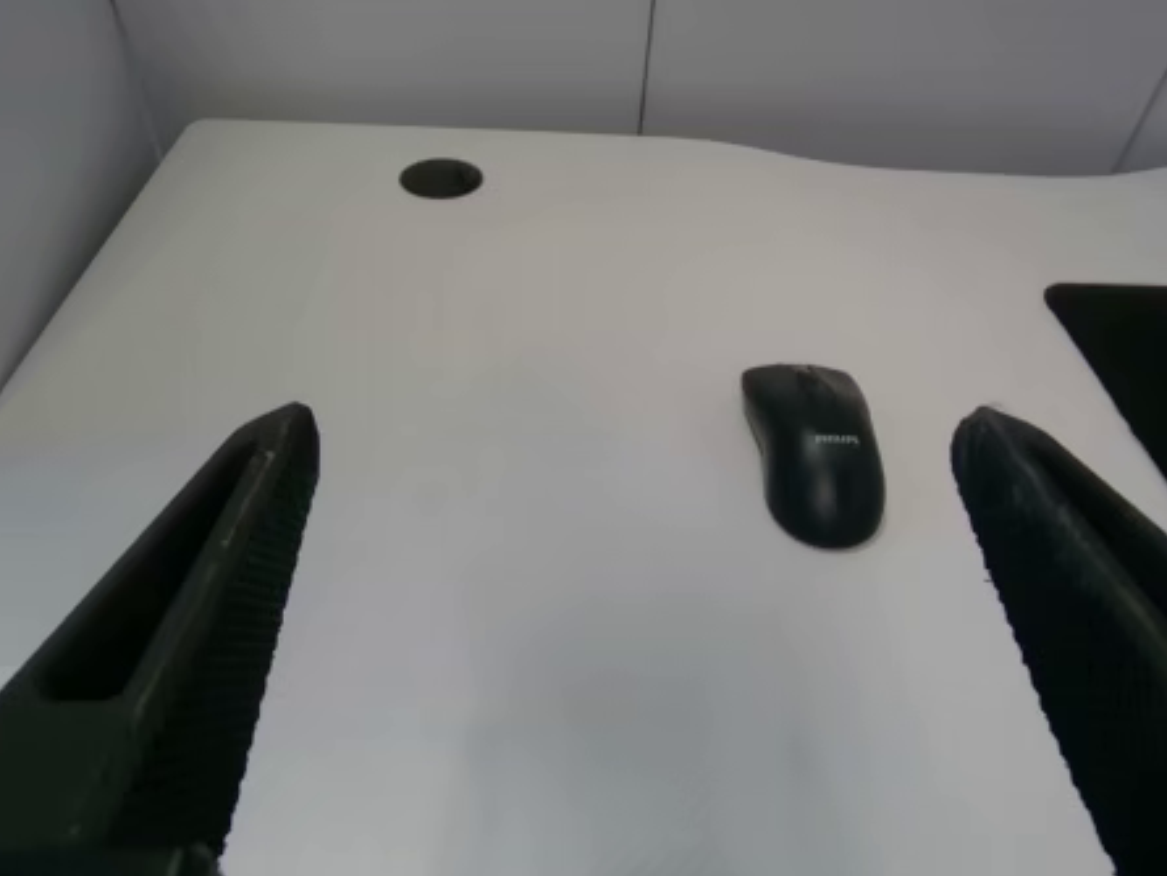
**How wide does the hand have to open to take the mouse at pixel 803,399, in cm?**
It's about 5.0cm across.

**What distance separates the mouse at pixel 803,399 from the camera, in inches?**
Around 16.0in.

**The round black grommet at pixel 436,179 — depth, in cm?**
Roughly 60.0cm.

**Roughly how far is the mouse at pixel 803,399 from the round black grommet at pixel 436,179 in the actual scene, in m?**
About 0.331m apart.

